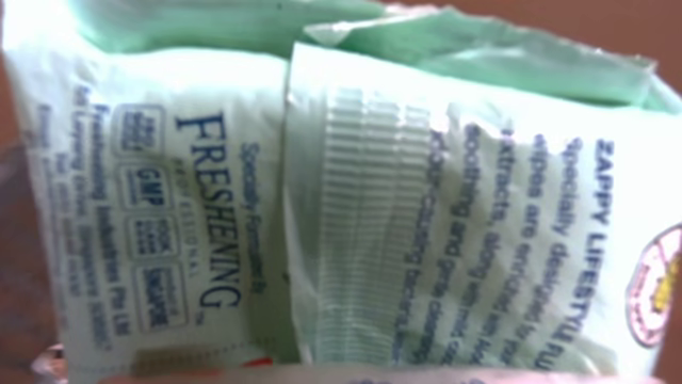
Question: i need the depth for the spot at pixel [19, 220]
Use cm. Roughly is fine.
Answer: approx. 36 cm

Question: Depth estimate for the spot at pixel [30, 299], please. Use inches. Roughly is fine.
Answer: approx. 16 in

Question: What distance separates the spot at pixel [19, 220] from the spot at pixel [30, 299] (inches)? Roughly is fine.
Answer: approx. 4 in

